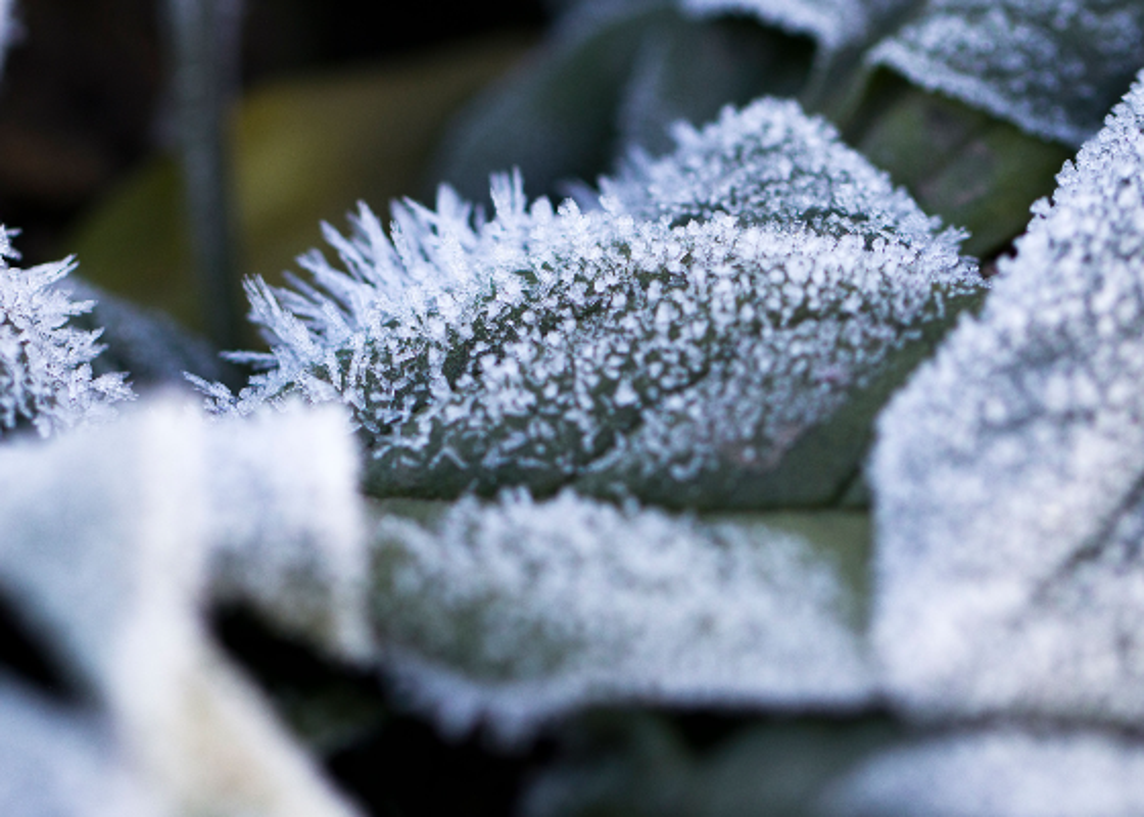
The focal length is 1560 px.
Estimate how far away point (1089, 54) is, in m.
0.15
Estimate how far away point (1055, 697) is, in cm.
10.0
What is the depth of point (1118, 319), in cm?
10.9
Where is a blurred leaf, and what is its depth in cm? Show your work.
Location: (617, 609)
Opposite edges: (372, 605), (863, 613)
Apparent span = √((863 - 372)² + (613 - 605)²) = 491 px
Actual span ≈ 3.2 cm
Depth = focal length · actual span / apparent span = 1560 · 3.2 / 491 = 10.2 cm
